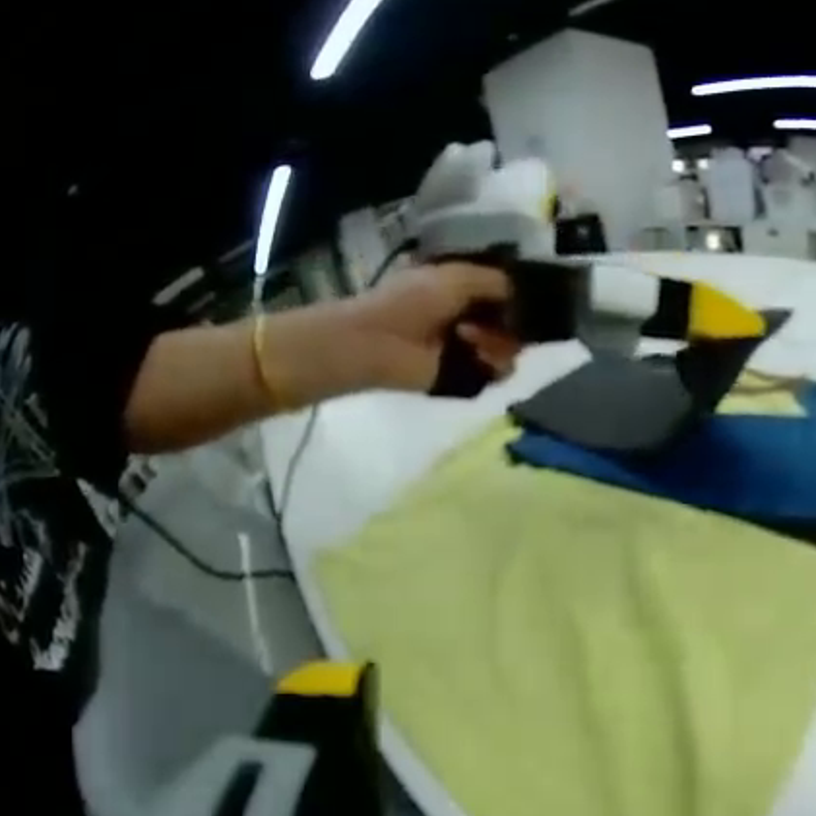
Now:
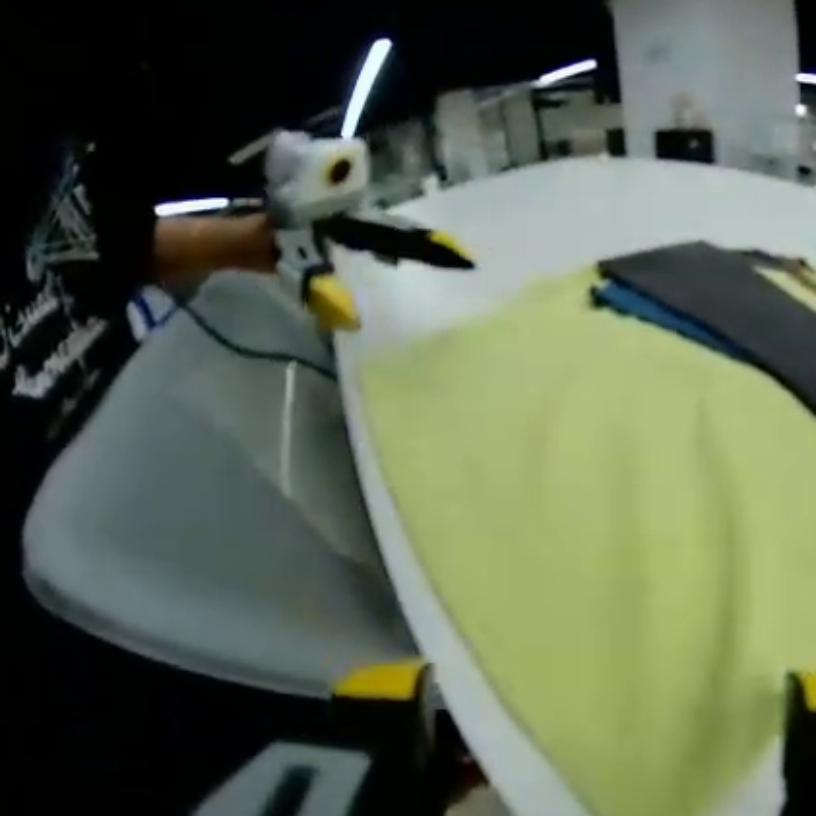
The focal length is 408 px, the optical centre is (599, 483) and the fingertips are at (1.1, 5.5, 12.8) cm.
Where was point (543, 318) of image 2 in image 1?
[467, 485]
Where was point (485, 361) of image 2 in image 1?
[423, 542]
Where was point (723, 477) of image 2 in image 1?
[660, 622]
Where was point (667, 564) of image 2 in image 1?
[623, 716]
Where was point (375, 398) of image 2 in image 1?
[333, 594]
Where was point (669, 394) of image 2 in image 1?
[597, 546]
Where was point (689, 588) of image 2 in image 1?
[645, 732]
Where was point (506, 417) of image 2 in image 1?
[454, 603]
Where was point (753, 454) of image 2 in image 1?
[683, 591]
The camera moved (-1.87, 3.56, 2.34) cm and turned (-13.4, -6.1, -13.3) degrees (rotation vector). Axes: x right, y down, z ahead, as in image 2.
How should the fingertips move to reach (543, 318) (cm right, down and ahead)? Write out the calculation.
Match in image 1: (467, 485)
Lens distortion: too large to triangulate
Estimated depth ≈ 31.1 cm
Right of the camera ≈ -4.6 cm
Down from the camera ≈ -13.4 cm
From the fingertips = (right, down, depth) - fingertips = (-4.6, -13.4, 31.1) - (1.1, 5.5, 12.8) = (-5.7, -18.9, 18.3) cm
Between the fingers? no
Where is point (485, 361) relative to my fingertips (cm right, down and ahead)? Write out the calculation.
Match in image 1: (423, 542)
Lens distortion: too large to triangulate
Estimated depth ≈ 27.7 cm
Right of the camera ≈ -8.2 cm
Down from the camera ≈ -8.8 cm
From the fingertips = (right, down, depth) - fingertips = (-8.2, -8.8, 27.7) - (1.1, 5.5, 12.8) = (-9.3, -14.3, 14.9) cm
Between the fingers? no
